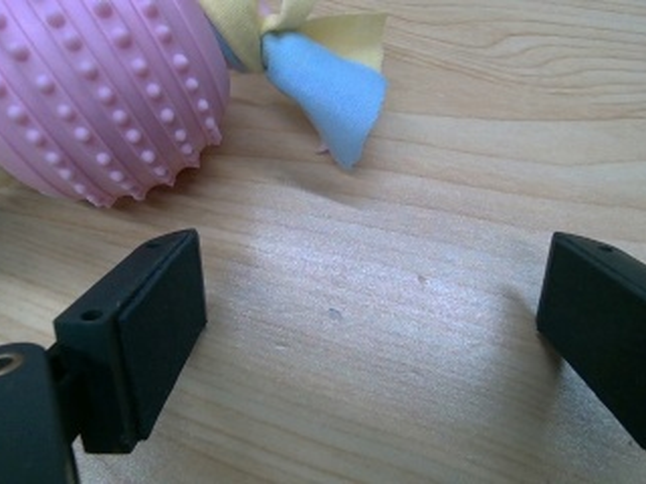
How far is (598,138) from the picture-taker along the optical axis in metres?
0.122

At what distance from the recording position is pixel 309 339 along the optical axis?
0.324 ft

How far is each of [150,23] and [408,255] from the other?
0.239 feet

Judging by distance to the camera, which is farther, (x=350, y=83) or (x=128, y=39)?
(x=350, y=83)

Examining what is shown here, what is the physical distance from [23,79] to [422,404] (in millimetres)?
96

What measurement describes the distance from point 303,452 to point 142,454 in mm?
33

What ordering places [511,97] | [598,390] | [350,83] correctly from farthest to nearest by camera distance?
[511,97], [350,83], [598,390]

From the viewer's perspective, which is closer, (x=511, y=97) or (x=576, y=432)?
(x=576, y=432)

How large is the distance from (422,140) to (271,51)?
4.8 cm

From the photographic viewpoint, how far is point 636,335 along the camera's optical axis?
2.46 inches

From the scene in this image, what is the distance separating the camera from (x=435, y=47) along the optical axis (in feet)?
0.465

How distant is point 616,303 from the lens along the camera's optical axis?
67mm

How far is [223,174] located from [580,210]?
95 mm

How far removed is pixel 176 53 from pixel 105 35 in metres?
0.012

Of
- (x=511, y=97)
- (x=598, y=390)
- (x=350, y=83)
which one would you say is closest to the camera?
(x=598, y=390)

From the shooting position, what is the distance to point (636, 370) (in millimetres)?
63

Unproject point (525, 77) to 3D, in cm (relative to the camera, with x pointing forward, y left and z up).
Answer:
(13.4, -6.3, 5.1)

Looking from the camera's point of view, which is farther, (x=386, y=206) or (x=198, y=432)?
(x=386, y=206)

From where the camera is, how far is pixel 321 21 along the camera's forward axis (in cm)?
10.8

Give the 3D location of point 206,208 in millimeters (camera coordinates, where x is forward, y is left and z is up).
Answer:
(115, 30, 9)

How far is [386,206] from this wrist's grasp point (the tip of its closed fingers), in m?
0.016

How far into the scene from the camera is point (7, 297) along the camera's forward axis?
0.106 metres

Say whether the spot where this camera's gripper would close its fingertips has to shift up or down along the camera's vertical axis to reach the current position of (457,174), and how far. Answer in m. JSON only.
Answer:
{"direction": "up", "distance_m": 0.025}

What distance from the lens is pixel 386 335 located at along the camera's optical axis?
0.323 feet

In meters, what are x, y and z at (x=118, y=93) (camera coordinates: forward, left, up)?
(0.080, 0.037, 0.027)

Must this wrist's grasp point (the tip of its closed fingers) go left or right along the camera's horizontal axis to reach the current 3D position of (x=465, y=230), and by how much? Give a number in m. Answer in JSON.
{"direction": "right", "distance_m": 0.024}

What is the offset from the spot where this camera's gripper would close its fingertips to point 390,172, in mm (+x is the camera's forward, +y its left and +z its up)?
(7, -6, 25)
